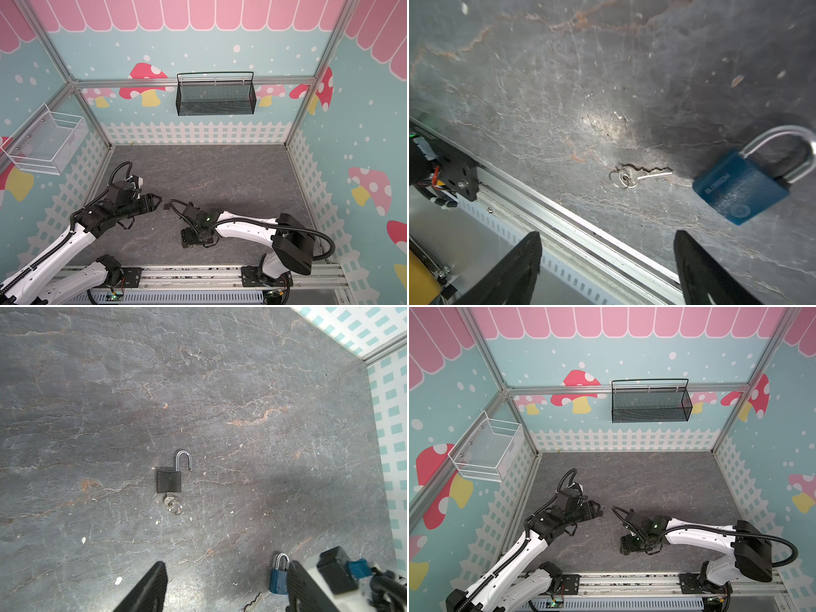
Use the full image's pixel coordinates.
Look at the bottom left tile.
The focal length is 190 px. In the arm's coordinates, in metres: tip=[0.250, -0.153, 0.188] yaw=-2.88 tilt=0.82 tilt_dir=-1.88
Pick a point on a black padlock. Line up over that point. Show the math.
Black padlock: pixel (169, 479)
Spot straight below the gripper: (155, 533)
Gap right in the image ≈ 0.012 m
Gap up in the image ≈ 0.067 m
Image right, in the arm's axes = (cos(yaw), sin(yaw)) = (cos(-2.88), sin(-2.88)) = (-0.966, -0.259)
Image up, in the arm's axes = (-sin(yaw), cos(yaw)) = (0.259, -0.966)
Move = gap right * image right + gap up * image up = 0.012 * (-0.966, -0.259) + 0.067 * (0.259, -0.966) = (0.006, -0.068) m
New position = tip + move = (0.250, -0.153) + (0.006, -0.068) = (0.256, -0.221) m
Distance to move = sqrt(0.006^2 + (-0.068)^2) = 0.068 m
Lined up to begin with (within 0.02 m)? 0.068 >= 0.02, so no
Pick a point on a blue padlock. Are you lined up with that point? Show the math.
Blue padlock: pixel (278, 579)
Spot straight below the gripper: (155, 533)
Gap right in the image ≈ 0.205 m
Gap up in the image ≈ -0.084 m
Image right, in the arm's axes = (cos(yaw), sin(yaw)) = (cos(-2.88), sin(-2.88)) = (-0.966, -0.259)
Image up, in the arm's axes = (-sin(yaw), cos(yaw)) = (0.259, -0.966)
Move = gap right * image right + gap up * image up = 0.205 * (-0.966, -0.259) + (-0.084) * (0.259, -0.966) = (-0.220, 0.028) m
New position = tip + move = (0.250, -0.153) + (-0.220, 0.028) = (0.030, -0.125) m
Distance to move = sqrt((-0.220)^2 + 0.028^2) = 0.222 m
Lined up (within 0.02 m)? 0.222 >= 0.02, so no
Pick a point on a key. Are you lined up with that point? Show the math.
Key: pixel (251, 607)
Spot straight below the gripper: (155, 533)
Gap right in the image ≈ 0.156 m
Gap up in the image ≈ -0.117 m
Image right, in the arm's axes = (cos(yaw), sin(yaw)) = (cos(-2.88), sin(-2.88)) = (-0.966, -0.259)
Image up, in the arm's axes = (-sin(yaw), cos(yaw)) = (0.259, -0.966)
Move = gap right * image right + gap up * image up = 0.156 * (-0.966, -0.259) + (-0.117) * (0.259, -0.966) = (-0.181, 0.073) m
New position = tip + move = (0.250, -0.153) + (-0.181, 0.073) = (0.069, -0.080) m
Distance to move = sqrt((-0.181)^2 + 0.073^2) = 0.195 m
Lined up (within 0.02 m)? 0.195 >= 0.02, so no
